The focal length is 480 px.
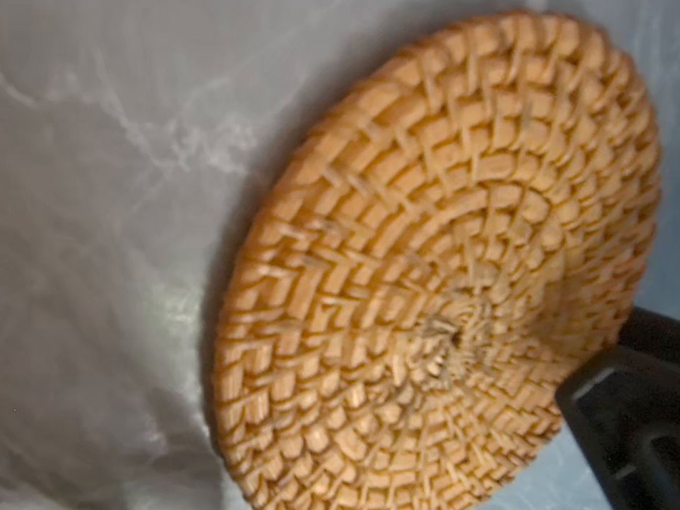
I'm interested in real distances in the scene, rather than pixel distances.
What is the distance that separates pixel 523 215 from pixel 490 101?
2.6cm

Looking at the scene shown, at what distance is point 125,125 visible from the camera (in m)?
0.061

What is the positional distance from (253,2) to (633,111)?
82 millimetres

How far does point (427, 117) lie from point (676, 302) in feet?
0.397

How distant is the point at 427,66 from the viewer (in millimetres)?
83

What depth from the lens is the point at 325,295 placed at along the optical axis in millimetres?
85

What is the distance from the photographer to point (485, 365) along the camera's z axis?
118 millimetres

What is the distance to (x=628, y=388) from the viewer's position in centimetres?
10.9

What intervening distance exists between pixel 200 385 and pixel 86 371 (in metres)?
0.021

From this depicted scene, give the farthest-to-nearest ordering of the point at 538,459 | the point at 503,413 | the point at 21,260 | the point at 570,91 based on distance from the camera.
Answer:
the point at 538,459
the point at 503,413
the point at 570,91
the point at 21,260

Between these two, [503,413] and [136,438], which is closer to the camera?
[136,438]

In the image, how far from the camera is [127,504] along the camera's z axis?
80mm

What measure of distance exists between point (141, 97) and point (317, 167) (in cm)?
2.8

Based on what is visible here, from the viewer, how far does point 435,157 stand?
8.9 centimetres

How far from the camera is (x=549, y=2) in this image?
101 mm

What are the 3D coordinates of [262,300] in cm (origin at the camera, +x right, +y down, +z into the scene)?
(-1.3, 0.7, 7.9)

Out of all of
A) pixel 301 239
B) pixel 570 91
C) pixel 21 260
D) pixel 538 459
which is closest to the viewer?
pixel 21 260

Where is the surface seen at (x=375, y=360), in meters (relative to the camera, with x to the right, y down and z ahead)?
(0.006, 0.019, 0.097)

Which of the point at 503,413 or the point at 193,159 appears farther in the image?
the point at 503,413

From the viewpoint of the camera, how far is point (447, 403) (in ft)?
0.374

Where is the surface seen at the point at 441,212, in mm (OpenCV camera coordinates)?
(16, -7, 95)

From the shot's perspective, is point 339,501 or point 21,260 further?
point 339,501
